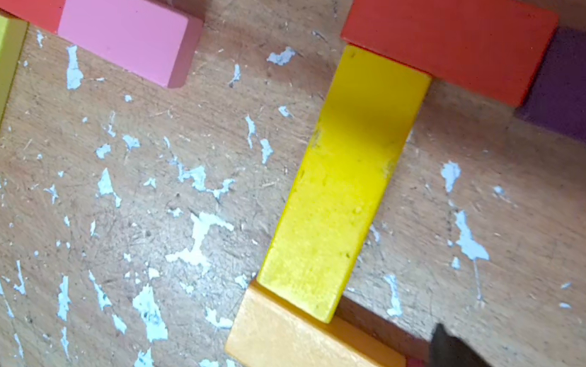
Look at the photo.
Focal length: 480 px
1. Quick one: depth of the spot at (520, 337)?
about 18.7cm
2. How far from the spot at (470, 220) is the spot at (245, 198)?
about 8.3cm
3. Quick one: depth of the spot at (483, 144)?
about 17.8cm
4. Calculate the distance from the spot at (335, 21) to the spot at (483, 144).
about 6.5cm
